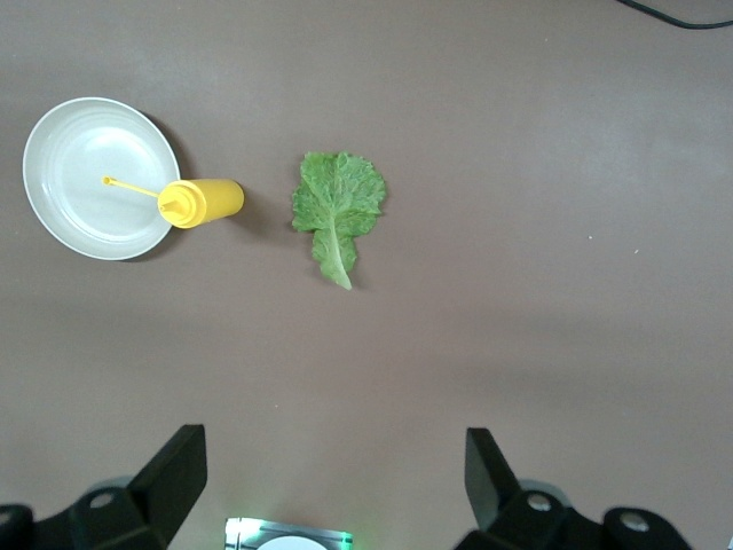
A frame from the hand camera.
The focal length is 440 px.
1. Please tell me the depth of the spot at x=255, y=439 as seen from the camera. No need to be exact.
around 65 centimeters
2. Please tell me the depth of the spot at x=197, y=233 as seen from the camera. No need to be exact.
around 59 centimeters
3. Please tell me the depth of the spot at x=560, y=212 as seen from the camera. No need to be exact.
around 57 centimeters
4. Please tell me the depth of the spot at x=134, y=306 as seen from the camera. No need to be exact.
around 61 centimeters
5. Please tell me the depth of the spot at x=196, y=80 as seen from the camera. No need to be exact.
around 55 centimeters
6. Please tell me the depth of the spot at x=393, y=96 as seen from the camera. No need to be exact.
around 55 centimeters
